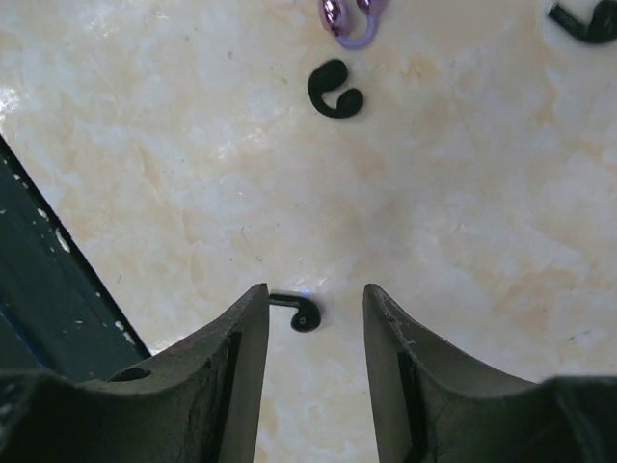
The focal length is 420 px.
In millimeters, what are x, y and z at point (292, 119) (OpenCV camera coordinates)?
(-8, -55, 205)

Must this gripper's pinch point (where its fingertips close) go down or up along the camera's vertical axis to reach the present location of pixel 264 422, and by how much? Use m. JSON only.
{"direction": "down", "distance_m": 0.097}

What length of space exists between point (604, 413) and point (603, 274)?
210 mm

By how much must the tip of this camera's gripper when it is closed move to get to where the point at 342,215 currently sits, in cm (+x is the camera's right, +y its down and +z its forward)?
(1.5, -3.0, 6.5)

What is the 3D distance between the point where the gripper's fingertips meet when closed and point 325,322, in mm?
88

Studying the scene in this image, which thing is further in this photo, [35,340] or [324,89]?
[35,340]

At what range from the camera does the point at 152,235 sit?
0.234m

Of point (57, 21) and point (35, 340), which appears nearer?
point (57, 21)

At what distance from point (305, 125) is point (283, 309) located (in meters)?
0.100

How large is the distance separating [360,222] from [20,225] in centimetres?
19.4

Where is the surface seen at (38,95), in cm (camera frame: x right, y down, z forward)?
(-14.1, -7.1, 22.3)

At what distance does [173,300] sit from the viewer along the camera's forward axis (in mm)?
244

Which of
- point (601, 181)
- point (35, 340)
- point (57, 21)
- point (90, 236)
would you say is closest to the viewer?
point (601, 181)

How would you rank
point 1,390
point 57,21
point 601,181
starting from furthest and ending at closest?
1. point 57,21
2. point 601,181
3. point 1,390

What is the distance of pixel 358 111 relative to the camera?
19.2 centimetres

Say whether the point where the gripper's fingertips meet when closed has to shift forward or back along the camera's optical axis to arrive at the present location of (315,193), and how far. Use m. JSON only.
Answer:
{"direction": "forward", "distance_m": 0.064}

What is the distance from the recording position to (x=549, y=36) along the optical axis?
176 millimetres

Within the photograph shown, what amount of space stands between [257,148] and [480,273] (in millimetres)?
130

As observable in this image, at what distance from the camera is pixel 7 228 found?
0.809 ft

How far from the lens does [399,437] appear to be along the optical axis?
81 mm

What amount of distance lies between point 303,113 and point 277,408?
0.173 meters

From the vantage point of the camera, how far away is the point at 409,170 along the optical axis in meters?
0.202

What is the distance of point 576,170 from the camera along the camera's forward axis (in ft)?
0.620

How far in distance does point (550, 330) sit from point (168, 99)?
23.0 centimetres

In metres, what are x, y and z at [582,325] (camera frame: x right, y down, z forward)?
(0.143, 0.049, 0.208)

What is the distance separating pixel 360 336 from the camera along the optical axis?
23.1cm

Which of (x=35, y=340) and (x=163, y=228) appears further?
(x=35, y=340)
